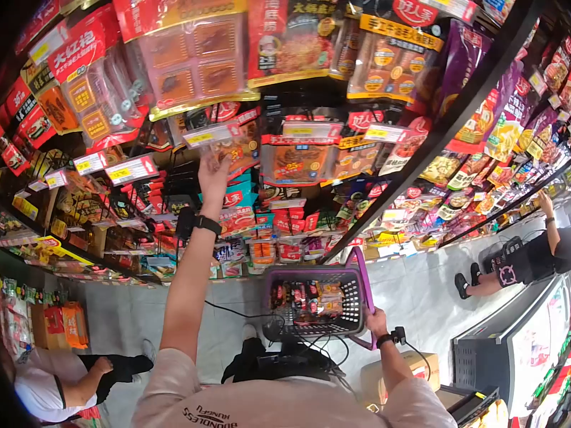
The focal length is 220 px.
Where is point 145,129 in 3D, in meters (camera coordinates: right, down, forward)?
(-0.439, -0.262, 0.547)

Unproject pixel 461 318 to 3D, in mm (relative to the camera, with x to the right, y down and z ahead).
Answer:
(1649, 1001, 1401)

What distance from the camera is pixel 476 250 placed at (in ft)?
5.841

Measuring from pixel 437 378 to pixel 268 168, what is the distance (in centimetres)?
164.7

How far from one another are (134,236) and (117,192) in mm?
342

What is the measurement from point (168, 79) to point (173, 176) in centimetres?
44.0

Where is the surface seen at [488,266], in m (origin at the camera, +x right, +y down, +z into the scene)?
(2.157, 0.560, 1.540)

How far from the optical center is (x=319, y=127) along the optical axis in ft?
1.175

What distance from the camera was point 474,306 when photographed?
141.7 cm

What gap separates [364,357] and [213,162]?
168.5cm

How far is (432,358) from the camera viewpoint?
36.54 inches

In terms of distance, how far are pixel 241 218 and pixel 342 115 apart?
0.492 m

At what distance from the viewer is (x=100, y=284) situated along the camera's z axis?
1.242 metres

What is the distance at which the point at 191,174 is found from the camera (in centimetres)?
65.4

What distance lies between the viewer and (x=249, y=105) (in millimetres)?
450

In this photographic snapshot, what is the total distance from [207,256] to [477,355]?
2.005 metres

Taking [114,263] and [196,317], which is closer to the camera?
[196,317]

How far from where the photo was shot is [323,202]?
3.208 feet

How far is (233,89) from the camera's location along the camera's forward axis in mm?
326
